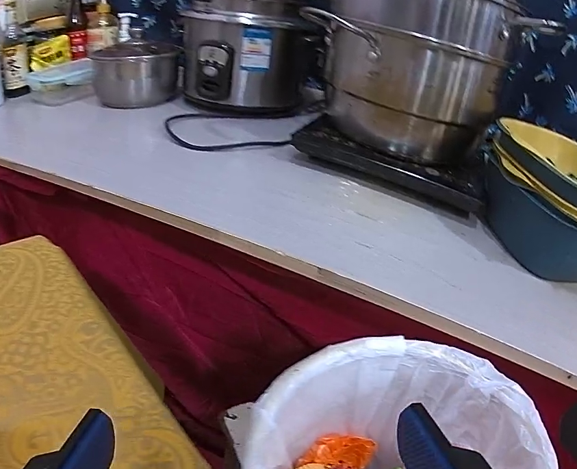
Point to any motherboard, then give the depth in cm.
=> This photo doesn't show any motherboard.
Of the point at (x=304, y=229) and the point at (x=384, y=155), which has the smaller depth?
=> Pretty sure it's the point at (x=304, y=229).
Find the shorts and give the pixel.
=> The camera can't see the shorts from here.
At which pixel can you see a yellow table, and how far away, in cm?
=> (x=33, y=329), 32.6 cm
Would the grey counter at (x=320, y=220) be more than 40 cm from the camera in this shot?
=> Yes.
Work out how far the point at (x=96, y=22) is from the camera's viewpoint.
=> 90.2 cm.
Where in the image can you see the white-lined trash bin?
=> (x=512, y=398)
